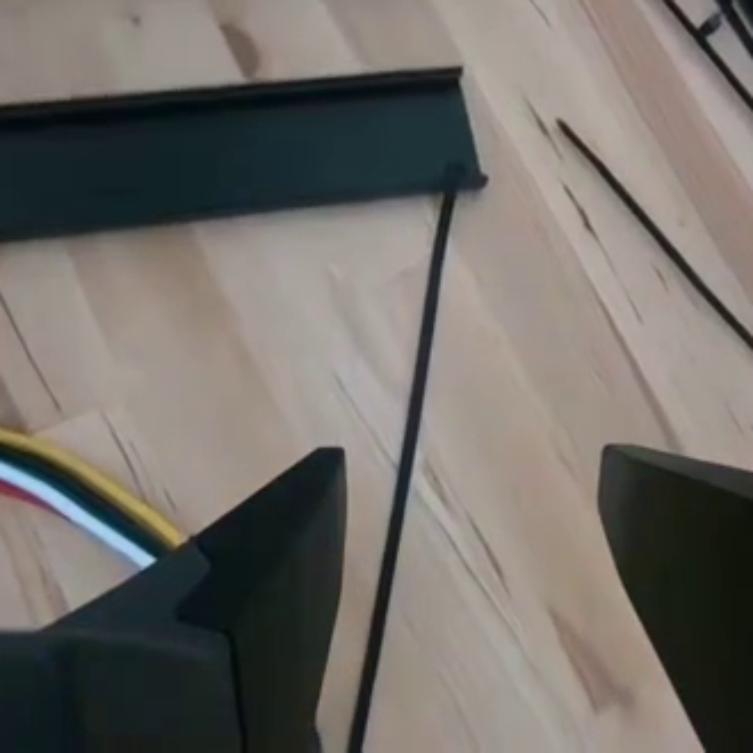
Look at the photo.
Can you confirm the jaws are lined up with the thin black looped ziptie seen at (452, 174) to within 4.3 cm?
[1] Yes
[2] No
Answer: [1]
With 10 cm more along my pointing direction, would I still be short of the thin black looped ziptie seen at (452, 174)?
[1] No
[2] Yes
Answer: [2]
